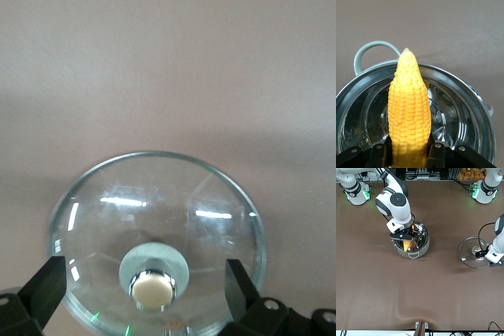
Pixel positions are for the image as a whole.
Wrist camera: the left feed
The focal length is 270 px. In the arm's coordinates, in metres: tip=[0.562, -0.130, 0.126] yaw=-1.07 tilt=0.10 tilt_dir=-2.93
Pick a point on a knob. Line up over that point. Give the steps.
Knob: pixel (152, 288)
Where the gripper would land: (157, 206)
Error right in the picture: about -0.002 m
Error up in the picture: about -0.060 m
Picture right, in the arm's axes = (cos(yaw), sin(yaw)) = (cos(-1.07), sin(-1.07)) = (0.480, -0.877)
Picture up, in the arm's axes = (-sin(yaw), cos(yaw)) = (0.877, 0.480)
Move = error right * picture right + error up * picture up = -0.002 * (0.480, -0.877) + (-0.060) * (0.877, 0.480) = (-0.054, -0.027) m
Goal = tip + move = (0.562, -0.130) + (-0.054, -0.027) = (0.508, -0.157) m
Length of the move = sqrt((-0.054)^2 + (-0.027)^2) = 0.060 m
Lined up before moving (within 0.02 m)? 0.060 >= 0.02, so no
